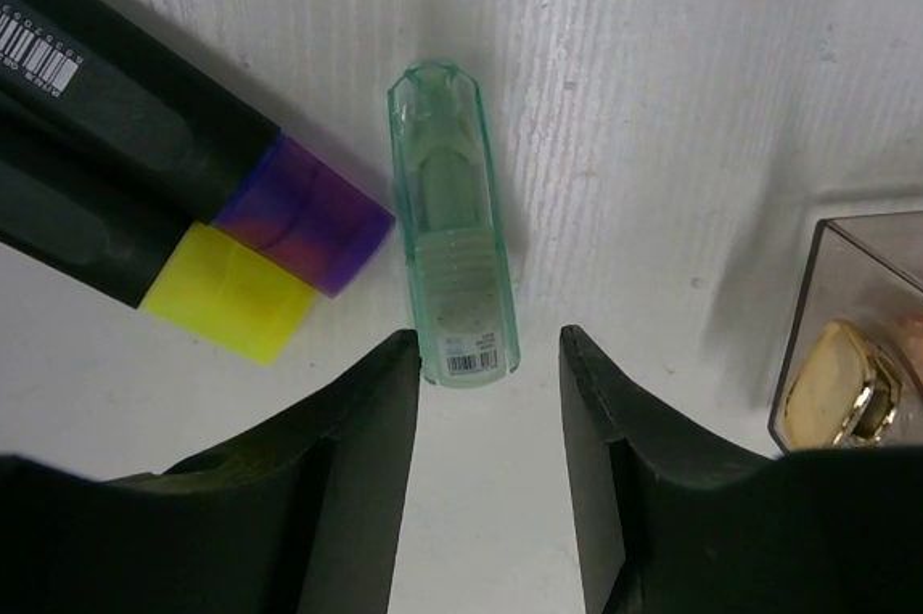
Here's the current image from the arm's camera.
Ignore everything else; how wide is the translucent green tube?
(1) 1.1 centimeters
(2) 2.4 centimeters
(2) 2.4 centimeters
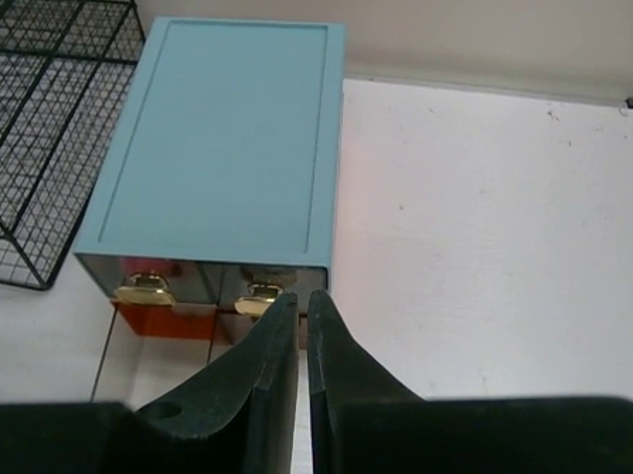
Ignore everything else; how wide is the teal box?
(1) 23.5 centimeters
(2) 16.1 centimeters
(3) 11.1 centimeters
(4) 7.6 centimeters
(2) 16.1 centimeters
